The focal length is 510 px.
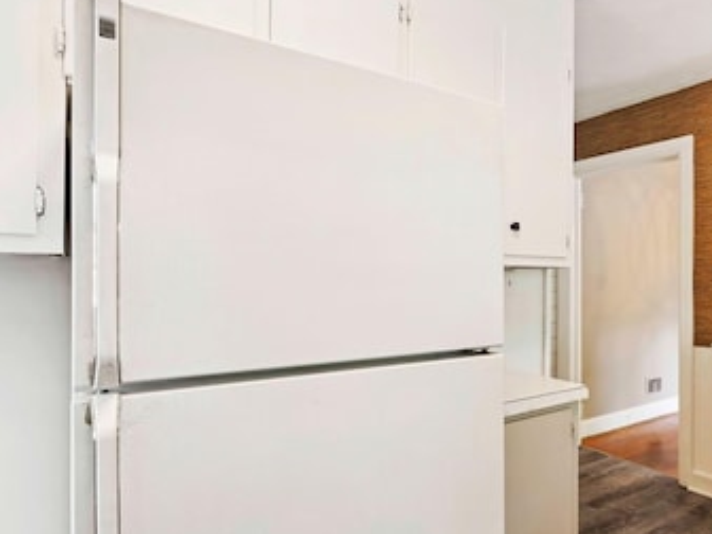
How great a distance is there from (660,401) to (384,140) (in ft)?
14.4

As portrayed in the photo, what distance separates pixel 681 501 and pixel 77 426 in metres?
2.92

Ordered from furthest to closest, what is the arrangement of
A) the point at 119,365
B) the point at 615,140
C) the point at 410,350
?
1. the point at 615,140
2. the point at 410,350
3. the point at 119,365

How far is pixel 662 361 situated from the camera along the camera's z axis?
4.13 m

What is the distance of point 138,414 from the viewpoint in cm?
74

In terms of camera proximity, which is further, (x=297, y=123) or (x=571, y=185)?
(x=571, y=185)

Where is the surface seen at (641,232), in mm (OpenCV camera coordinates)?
(2434, -299, 3988)

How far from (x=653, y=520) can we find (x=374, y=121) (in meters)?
2.52

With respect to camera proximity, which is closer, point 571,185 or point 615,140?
point 571,185

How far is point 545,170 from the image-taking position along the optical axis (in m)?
1.87

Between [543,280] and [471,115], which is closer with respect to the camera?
[471,115]

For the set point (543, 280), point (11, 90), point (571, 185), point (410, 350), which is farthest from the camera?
point (543, 280)

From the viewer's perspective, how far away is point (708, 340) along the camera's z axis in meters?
2.49

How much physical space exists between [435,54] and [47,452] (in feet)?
5.00

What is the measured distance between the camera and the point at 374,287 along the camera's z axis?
0.91m

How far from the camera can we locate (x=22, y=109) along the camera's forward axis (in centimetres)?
114

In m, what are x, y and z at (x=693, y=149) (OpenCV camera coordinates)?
(1.88, -0.65, 2.55)

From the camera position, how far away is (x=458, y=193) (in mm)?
1001

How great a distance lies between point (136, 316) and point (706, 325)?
111 inches

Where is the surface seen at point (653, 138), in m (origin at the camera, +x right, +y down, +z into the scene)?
(1.77, -0.76, 2.76)

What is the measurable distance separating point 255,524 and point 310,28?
1.23 m

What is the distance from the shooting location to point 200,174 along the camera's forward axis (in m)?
0.78

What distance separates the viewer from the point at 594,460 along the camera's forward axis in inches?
123
